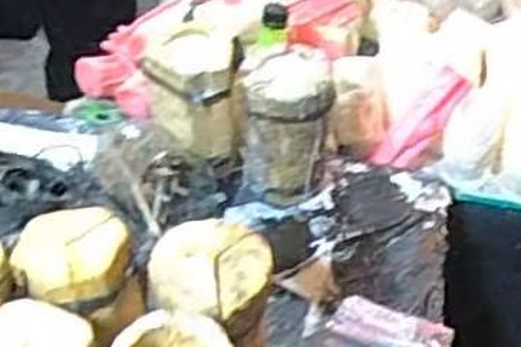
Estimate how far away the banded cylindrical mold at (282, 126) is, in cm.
84.0
